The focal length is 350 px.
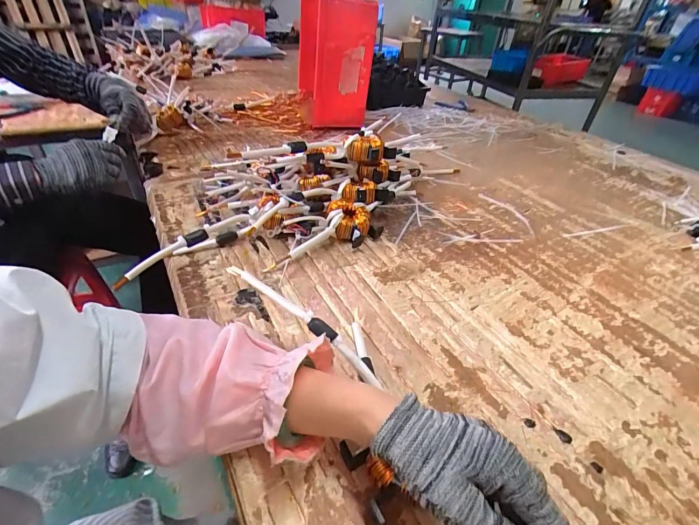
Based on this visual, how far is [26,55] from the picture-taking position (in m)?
0.738

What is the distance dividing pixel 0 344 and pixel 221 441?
152 mm

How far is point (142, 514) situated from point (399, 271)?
1.339 feet

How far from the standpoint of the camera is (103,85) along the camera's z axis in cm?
72.9

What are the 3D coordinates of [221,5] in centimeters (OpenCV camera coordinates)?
(-80.5, -161.1, 218.0)

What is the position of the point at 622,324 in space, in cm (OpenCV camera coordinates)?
(34.8, 7.9, 44.3)

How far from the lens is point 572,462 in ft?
1.020

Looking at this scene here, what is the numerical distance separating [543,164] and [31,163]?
3.357 feet

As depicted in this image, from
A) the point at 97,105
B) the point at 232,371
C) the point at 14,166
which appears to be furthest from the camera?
the point at 97,105

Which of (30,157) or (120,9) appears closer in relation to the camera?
(30,157)

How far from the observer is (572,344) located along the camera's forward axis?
41.5 centimetres

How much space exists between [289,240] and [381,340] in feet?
0.730

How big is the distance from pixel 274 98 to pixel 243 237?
0.681m

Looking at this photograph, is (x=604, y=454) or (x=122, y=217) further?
(x=122, y=217)

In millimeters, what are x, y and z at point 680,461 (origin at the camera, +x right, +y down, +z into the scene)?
(302, 181, 318)

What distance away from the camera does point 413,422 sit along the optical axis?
232mm

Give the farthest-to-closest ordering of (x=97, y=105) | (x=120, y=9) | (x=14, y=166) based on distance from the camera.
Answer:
(x=120, y=9) > (x=97, y=105) > (x=14, y=166)

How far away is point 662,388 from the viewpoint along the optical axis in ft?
1.230

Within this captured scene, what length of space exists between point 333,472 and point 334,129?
826 millimetres

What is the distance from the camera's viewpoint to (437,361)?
1.262 feet

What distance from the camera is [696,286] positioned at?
50.8cm

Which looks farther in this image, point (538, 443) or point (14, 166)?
point (14, 166)

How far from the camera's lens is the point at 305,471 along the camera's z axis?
29.0 cm
